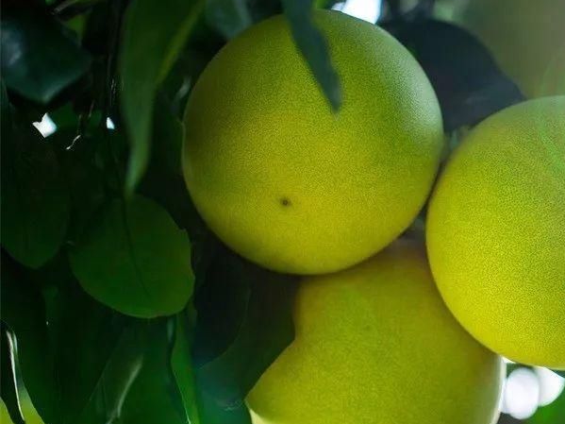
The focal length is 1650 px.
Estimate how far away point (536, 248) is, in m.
0.93
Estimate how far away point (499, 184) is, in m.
0.95
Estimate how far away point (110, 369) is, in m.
0.94
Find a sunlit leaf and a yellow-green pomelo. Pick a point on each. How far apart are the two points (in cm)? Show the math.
Sunlit leaf: pixel (135, 260), depth ≈ 88.1 cm
Yellow-green pomelo: pixel (564, 231), depth ≈ 92.8 cm
Difference across the image ≈ 23.2 cm
Depth difference = 92.8 - 88.1 = 4.7 cm
Straight-line distance = sqrt(difference across the image^2 + depth difference^2) = sqrt(23.2^2 + 4.7^2) = 23.7 cm
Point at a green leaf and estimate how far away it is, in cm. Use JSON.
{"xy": [152, 55], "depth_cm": 76.7}
